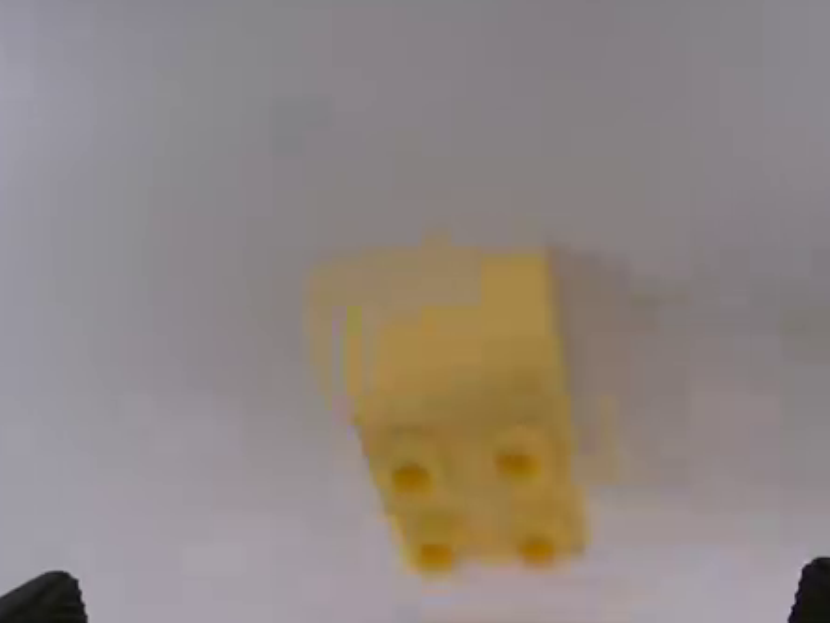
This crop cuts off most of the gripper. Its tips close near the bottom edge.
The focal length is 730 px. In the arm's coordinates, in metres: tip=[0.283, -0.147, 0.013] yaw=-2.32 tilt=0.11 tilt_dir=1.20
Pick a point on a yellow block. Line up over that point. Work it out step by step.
Yellow block: at (467, 411)
Going straight down, the gripper lands at: (454, 499)
Error right in the picture ≈ 0.001 m
Error up in the picture ≈ 0.016 m
Picture right, in the arm's axes = (cos(yaw), sin(yaw)) = (cos(-2.32), sin(-2.32)) = (-0.681, -0.732)
Picture up, in the arm's axes = (-sin(yaw), cos(yaw)) = (0.732, -0.681)
Move = error right × picture right + error up × picture up = 0.001 × (-0.681, -0.732) + 0.016 × (0.732, -0.681) = (0.011, -0.012) m
Target = tip + move = (0.283, -0.147) + (0.011, -0.012) = (0.294, -0.159) m
Length of the move = √(0.011² + (-0.012)²) = 0.016 m
Already lined up (within 0.02 m)? 0.016 < 0.02, so yes
